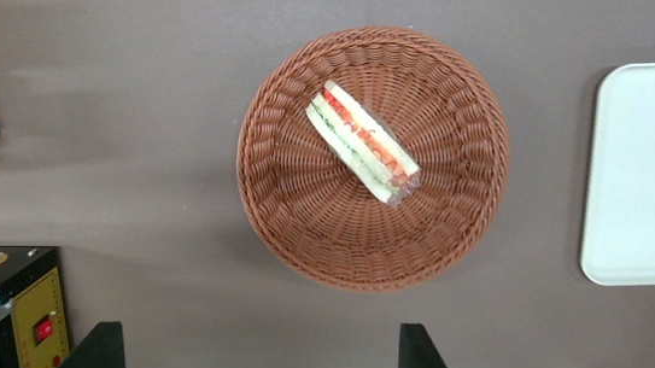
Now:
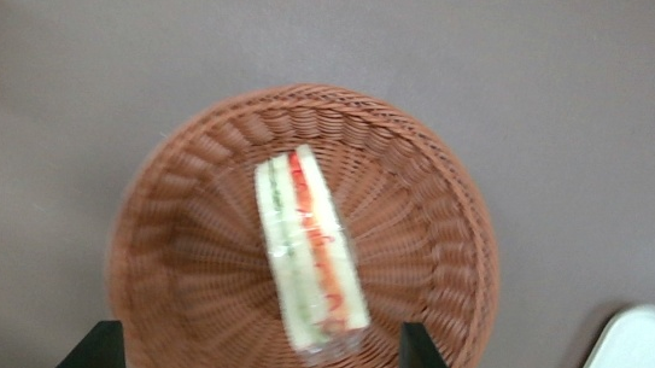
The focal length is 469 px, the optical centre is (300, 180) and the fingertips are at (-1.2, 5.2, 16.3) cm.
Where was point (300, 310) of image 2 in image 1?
[375, 179]
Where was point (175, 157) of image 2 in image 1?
[253, 131]
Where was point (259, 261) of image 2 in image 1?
[336, 169]
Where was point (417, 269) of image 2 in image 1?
[445, 121]
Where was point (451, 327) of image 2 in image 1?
[482, 147]
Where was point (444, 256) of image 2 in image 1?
[457, 103]
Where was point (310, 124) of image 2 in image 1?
[325, 65]
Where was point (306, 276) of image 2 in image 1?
[369, 159]
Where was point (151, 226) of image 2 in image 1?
[260, 181]
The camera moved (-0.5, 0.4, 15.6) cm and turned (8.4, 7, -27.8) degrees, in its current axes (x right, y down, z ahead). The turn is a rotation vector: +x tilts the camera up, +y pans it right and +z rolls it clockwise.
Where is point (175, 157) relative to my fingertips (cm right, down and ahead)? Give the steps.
Match in image 1: (253, 131)
Lens distortion: small
With the camera's turn undone = (253, 131) rotated by (-8.4, -7, 27.8) degrees = (209, 167)
Shift in x = 209 - 175 = 34 px
Pixels from centre = 209 - 300 = -91 px
Depth = (focal length × move right - pixels from centre × move ahead) / shift = (469 × (-0.5) - (-91) × 15.6) / 34 = (-234.5 - (-1419.6)) / 34 = 1185.1 / 34 = 34.9 cm
Right of the camera = (x - centre x) × depth / focal length = (175 - 300) × 34.9 / 469 = -9.3 cm
Down from the camera = (y - centre y) × depth / focal length = (157 - 180) × 34.9 / 469 = -1.7 cm
From the fingertips = (right, down, depth) - fingertips = (-9.3, -1.7, 34.9) - (-1.2, 5.2, 16.3) = (-8.1, -6.9, 18.6) cm
Between the fingers? no
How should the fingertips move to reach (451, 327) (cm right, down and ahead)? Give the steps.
Match in image 1: (482, 147)
Lens distortion: small
With the camera's turn undone = (482, 147) rotated by (-8.4, -7, 27.8) degrees = (401, 286)
Shift in x = 401 - 451 = -50 px
Pixels from centre = 401 - 300 = 101 px
Depth = (focal length × move right - pixels from centre × move ahead) / shift = (469 × (-0.5) - 101 × 15.6) / (-50) = (-234.5 - 1575.6) / (-50) = -1810.1 / (-50) = 36.2 cm
Right of the camera ≈ 11.8 cm
Down from the camera ≈ 11.4 cm
From the fingertips = (right, down, depth) - fingertips = (11.8, 11.4, 36.2) - (-1.2, 5.2, 16.3) = (13.0, 6.2, 19.9) cm
Between the fingers? no
